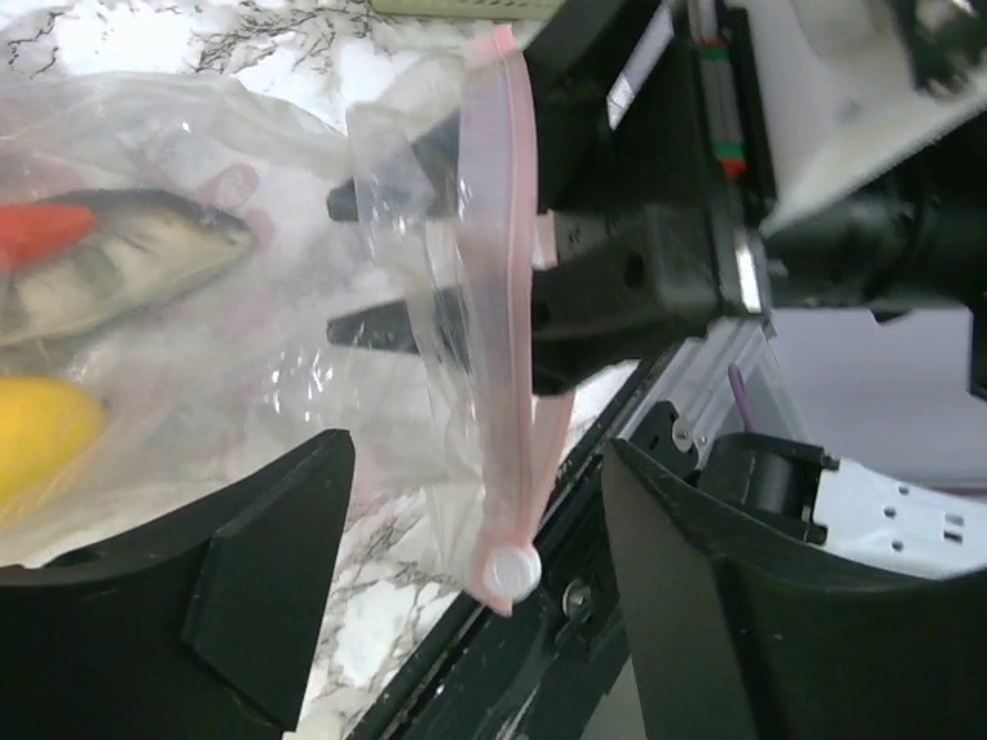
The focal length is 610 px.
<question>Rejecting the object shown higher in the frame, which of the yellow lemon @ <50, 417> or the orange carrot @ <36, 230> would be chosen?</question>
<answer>the yellow lemon</answer>
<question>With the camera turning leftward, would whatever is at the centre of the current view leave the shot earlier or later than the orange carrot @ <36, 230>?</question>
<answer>earlier</answer>
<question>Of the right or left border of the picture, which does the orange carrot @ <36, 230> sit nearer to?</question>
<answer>left</answer>
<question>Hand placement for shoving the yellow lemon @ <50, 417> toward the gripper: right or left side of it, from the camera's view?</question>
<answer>left</answer>
